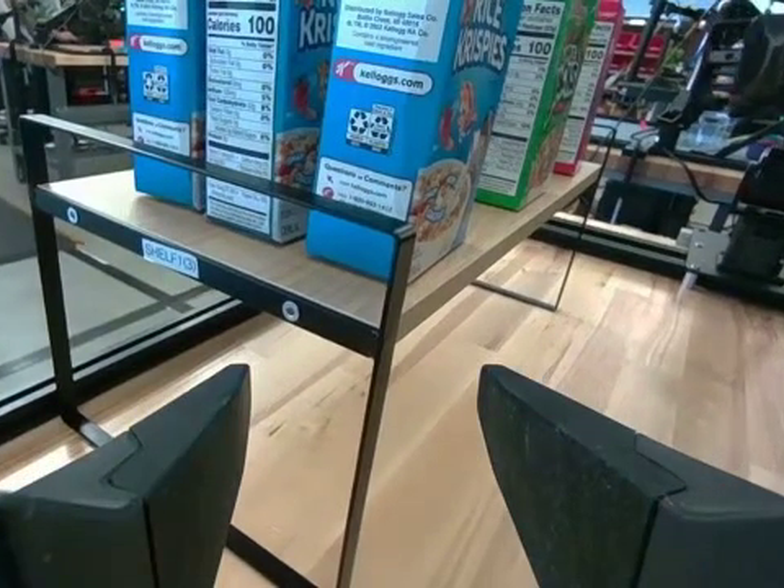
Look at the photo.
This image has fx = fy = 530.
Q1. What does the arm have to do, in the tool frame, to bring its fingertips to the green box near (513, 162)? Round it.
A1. Shift 0.09m right, 0.03m up and 0.20m forward.

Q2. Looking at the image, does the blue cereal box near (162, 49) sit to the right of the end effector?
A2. no

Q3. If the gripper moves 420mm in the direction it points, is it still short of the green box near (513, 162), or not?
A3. no

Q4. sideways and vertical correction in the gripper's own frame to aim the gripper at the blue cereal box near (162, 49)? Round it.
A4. Shift 0.07m left and 0.08m up.

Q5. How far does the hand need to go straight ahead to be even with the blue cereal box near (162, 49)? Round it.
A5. Approximately 0.13m.

